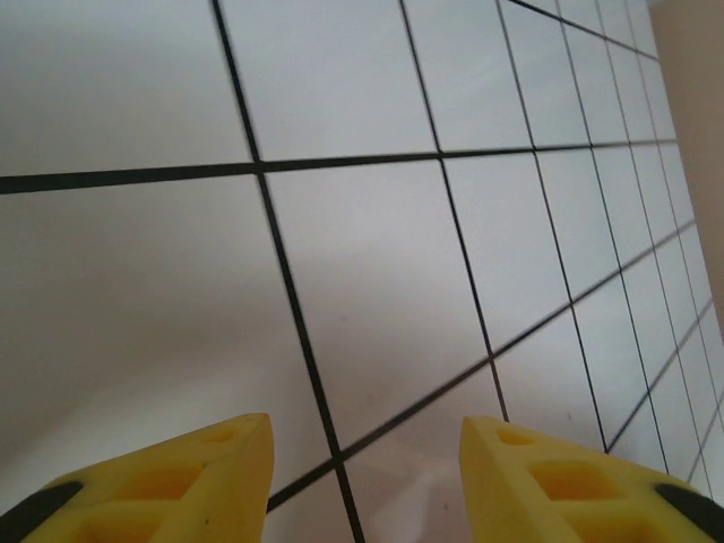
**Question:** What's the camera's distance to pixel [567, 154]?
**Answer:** Around 31.3 centimetres.

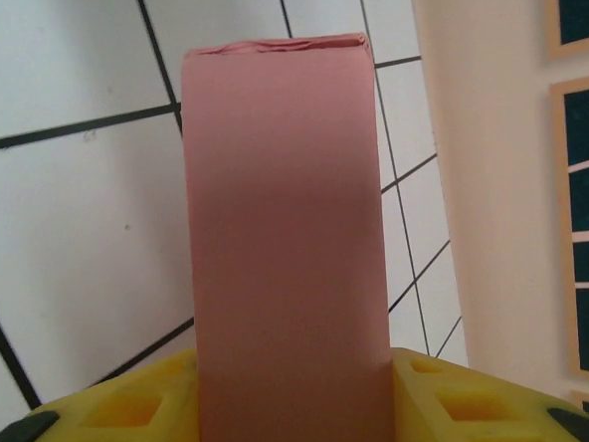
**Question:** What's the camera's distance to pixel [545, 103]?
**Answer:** Around 37.6 centimetres.

